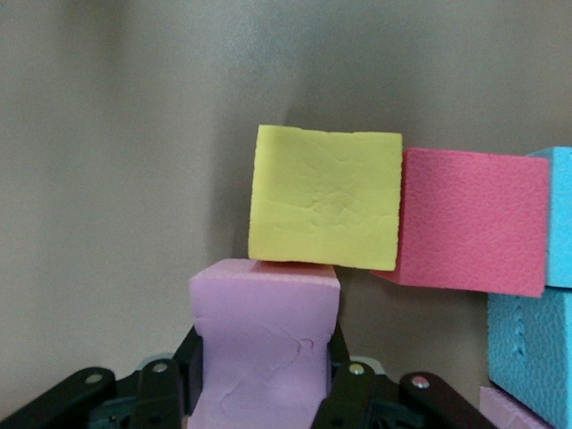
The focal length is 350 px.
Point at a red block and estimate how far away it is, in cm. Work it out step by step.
Pixel: (474, 219)
Endpoints: (400, 215), (547, 228)
Apparent size = sqrt((547 - 400)^2 + (228 - 215)^2) = 148 px
Physical size: about 6.2 cm
Depth = focal length * physical size / apparent size = 350 * 6.2 / 148 = 14.7 cm
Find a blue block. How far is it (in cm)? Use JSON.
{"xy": [532, 358], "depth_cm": 16.3}
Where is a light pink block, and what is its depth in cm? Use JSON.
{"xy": [265, 340], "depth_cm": 13.4}
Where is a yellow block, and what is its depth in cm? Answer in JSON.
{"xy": [326, 197], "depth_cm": 14.9}
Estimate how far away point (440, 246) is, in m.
0.145
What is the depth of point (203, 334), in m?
0.140
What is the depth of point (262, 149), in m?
0.151
